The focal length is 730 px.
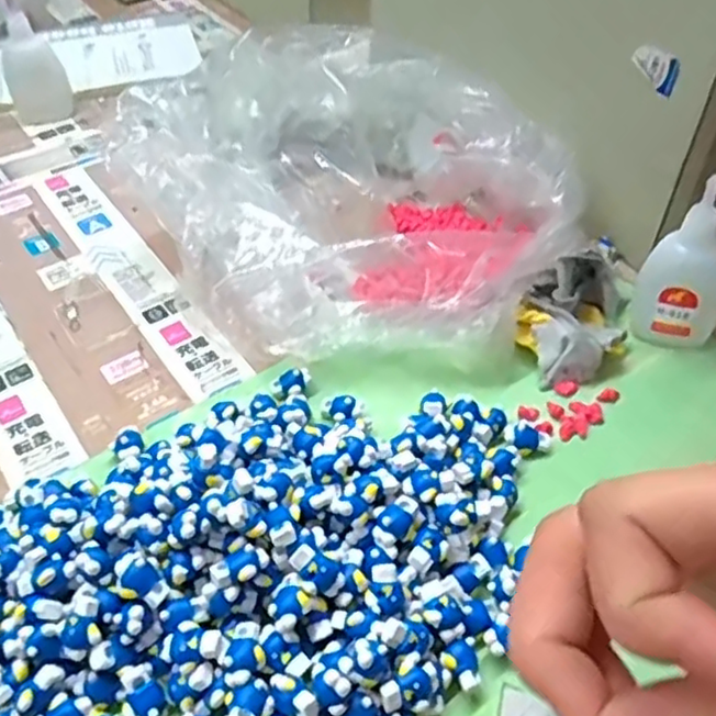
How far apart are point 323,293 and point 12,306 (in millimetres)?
186

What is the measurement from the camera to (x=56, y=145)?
0.563 metres

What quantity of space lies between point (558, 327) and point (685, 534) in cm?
25.3

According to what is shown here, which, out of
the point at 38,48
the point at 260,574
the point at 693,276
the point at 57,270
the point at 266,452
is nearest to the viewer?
the point at 260,574

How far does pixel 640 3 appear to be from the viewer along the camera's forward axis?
465mm

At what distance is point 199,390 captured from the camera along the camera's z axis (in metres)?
0.391

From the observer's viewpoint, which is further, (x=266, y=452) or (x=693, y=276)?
(x=693, y=276)

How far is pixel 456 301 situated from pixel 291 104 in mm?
211

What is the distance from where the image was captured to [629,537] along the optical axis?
142mm

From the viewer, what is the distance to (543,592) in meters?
0.162

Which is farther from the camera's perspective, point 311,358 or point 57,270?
point 57,270

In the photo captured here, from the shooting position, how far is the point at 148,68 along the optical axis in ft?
2.097

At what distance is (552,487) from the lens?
0.344 m

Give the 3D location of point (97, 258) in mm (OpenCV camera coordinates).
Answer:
(-168, -64, 470)

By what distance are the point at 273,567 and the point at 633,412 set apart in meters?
0.204

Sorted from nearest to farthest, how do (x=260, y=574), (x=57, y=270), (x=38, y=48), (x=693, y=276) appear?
(x=260, y=574), (x=693, y=276), (x=57, y=270), (x=38, y=48)

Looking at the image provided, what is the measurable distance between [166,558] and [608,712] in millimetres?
189

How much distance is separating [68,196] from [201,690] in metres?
0.375

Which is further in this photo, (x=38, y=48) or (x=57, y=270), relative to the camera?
(x=38, y=48)

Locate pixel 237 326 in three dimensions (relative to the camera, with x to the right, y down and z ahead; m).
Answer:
(-0.069, -0.018, 0.421)

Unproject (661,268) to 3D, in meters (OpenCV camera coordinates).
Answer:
(0.160, -0.047, 0.385)

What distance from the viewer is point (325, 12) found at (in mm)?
641

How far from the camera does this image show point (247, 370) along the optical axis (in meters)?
0.401
